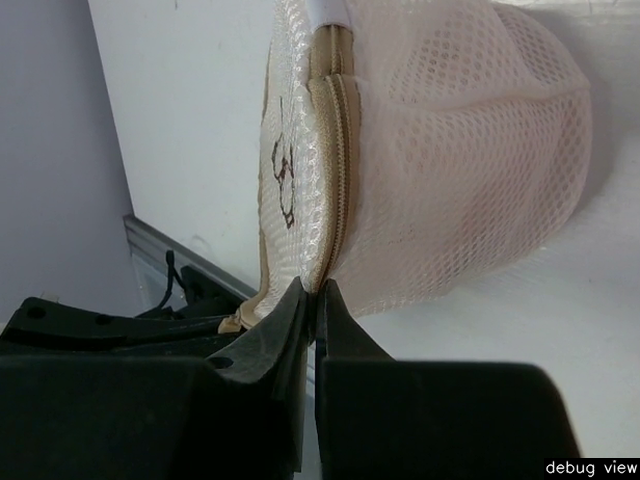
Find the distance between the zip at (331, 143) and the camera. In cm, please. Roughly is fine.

Somewhere near 12 cm.

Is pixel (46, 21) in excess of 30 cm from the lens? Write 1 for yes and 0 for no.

1

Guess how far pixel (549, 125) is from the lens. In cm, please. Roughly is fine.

18 cm from the camera.

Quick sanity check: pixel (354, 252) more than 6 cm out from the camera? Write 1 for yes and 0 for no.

1

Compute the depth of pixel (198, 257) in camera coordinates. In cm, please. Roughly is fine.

Pixel (198, 257) sits about 58 cm away.

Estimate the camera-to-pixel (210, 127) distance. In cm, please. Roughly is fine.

45 cm.

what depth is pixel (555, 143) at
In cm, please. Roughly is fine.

Pixel (555, 143) sits about 19 cm away.

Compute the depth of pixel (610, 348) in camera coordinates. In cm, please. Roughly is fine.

I'd say 24 cm.

